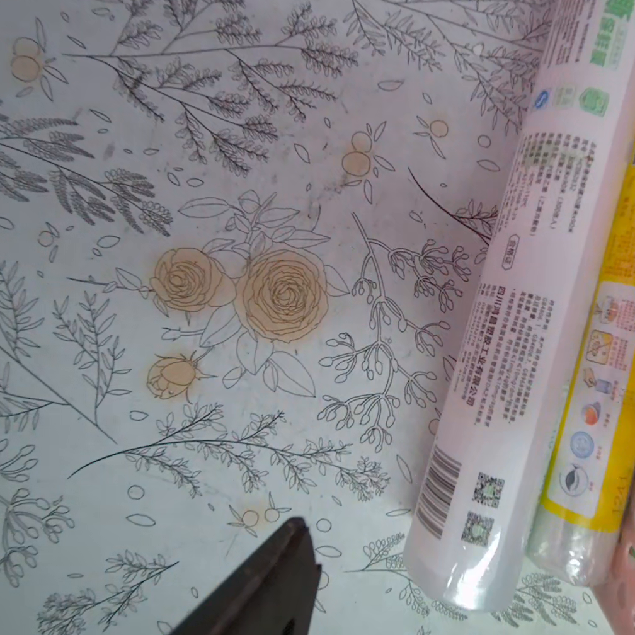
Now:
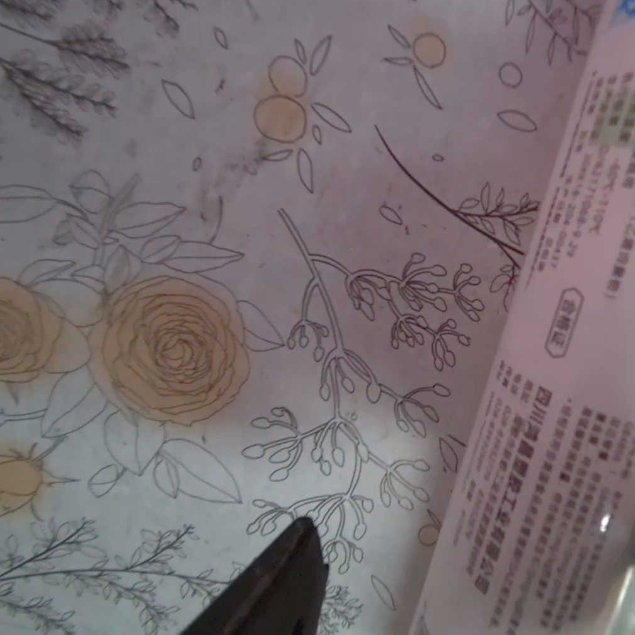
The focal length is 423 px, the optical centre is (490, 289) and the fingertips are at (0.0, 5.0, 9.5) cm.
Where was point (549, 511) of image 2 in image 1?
[506, 349]
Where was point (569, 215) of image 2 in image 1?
[512, 201]
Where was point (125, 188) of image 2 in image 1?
[267, 199]
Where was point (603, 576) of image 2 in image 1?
[537, 385]
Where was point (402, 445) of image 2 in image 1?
[419, 361]
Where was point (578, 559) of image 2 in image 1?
[522, 376]
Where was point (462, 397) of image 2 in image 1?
[457, 329]
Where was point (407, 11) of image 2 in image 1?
[427, 109]
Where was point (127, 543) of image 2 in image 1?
[241, 422]
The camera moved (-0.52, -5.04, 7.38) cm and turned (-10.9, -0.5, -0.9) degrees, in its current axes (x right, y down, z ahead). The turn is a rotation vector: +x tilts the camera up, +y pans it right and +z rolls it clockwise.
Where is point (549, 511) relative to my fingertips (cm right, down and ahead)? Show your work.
In image 1: (506, 349)
Lens distortion: small
Corrected for the turn = (506, 349) rotated by (10.9, 0.5, 0.9) degrees = (509, 268)
Disparity in y = 268 − 511 = -243 px
Pixels from centre = 268 − 289 = -21 px
Depth = (focal length × move down − pixels from centre × move ahead) ÷ disparity = (423 × (-5.04) − (-21) × 7.38) ÷ (-243) = (-2131.92 − (-154.98)) ÷ (-243) = -1976.94 ÷ (-243) = 8.1 cm
Right of the camera ≈ 1.1 cm
Down from the camera ≈ 4.0 cm
From the fingertips = (right, down, depth) − fingertips = (1.1, 4.0, 8.1) − (0.0, 5.0, 9.5) = (1.1, -1.0, -1.4) cm
If I closed now, would that point be between the fingertips? maybe
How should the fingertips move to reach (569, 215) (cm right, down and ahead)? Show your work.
In image 1: (512, 201)
Lens distortion: small
Corrected for the turn = (512, 201) rotated by (10.9, 0.5, 0.9) degrees = (519, 113)
Disparity in y = 113 − 215 = -102 px
Pixels from centre = 113 − 289 = -176 px
Depth = (focal length × move down − pixels from centre × move ahead) ÷ disparity = (423 × (-5.04) − (-176) × 7.38) ÷ (-102) = (-2131.92 − (-1298.88)) ÷ (-102) = -833.04 ÷ (-102) = 8.2 cm
Right of the camera = (x − centre x) × depth ÷ focal length = (569 − 490) × 8.2 ÷ 423 = 1.5 cm
Down from the camera = (y − centre y) × depth ÷ focal length = (215 − 289) × 8.2 ÷ 423 = -1.4 cm
From the fingertips = (right, down, depth) − fingertips = (1.5, -1.4, 8.2) − (0.0, 5.0, 9.5) = (1.5, -6.4, -1.3) cm
If I closed now, would that point be between the fingertips? no
